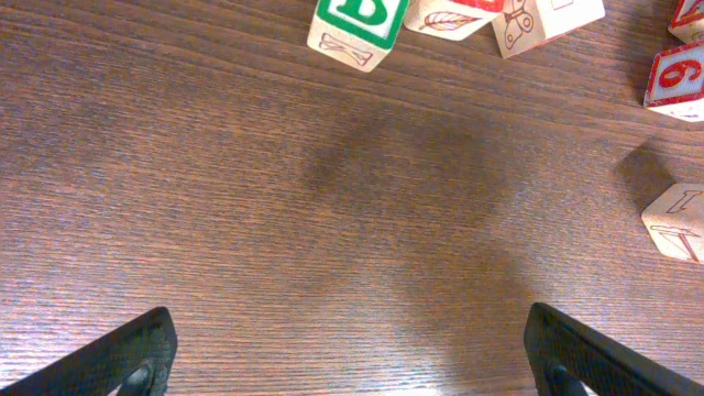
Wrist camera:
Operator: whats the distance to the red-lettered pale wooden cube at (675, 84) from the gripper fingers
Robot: 19.9 centimetres
